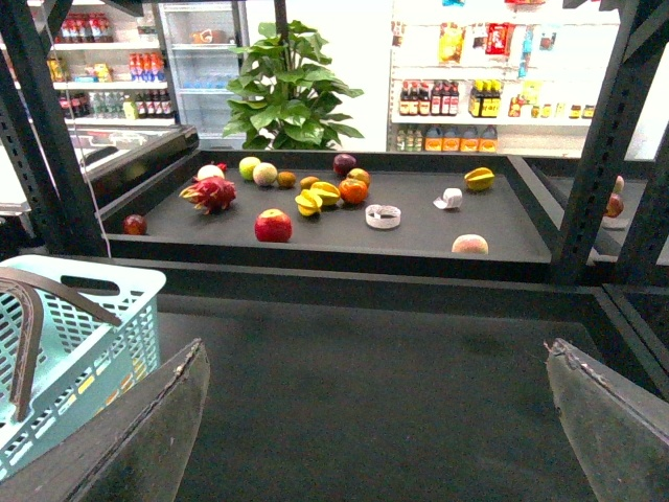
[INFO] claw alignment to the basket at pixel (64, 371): 28.4 cm to the left, 24.2 cm down
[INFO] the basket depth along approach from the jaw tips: 22.7 cm
